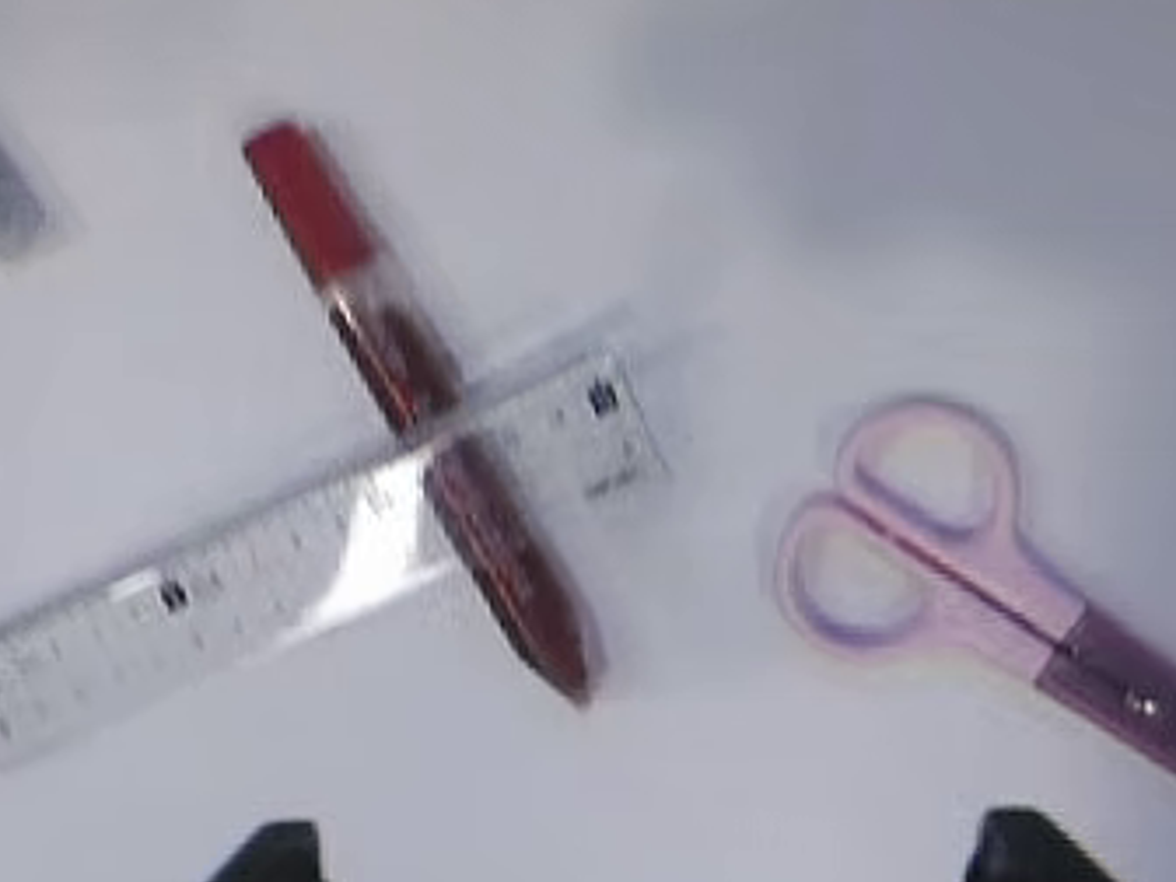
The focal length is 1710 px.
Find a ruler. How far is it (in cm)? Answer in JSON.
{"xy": [320, 554], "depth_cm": 34.1}
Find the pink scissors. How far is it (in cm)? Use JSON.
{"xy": [981, 596], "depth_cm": 32.3}
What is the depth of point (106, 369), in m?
0.354
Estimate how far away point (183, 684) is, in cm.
35.3
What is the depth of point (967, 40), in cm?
31.9
